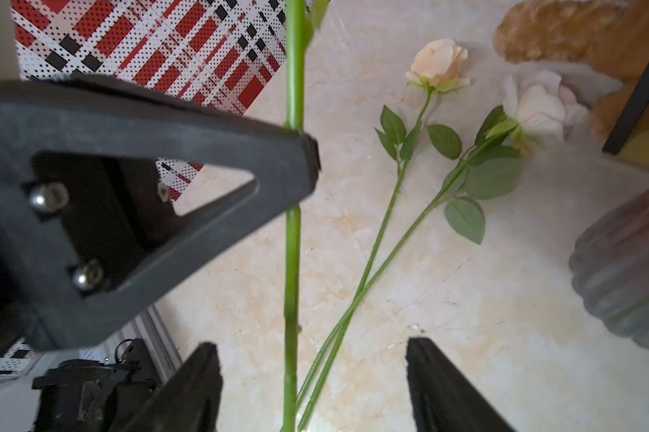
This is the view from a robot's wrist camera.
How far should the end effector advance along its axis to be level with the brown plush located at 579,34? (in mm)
282 millimetres
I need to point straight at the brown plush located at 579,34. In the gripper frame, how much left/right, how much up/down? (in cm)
27.0 centimetres to the right / 8.4 centimetres up
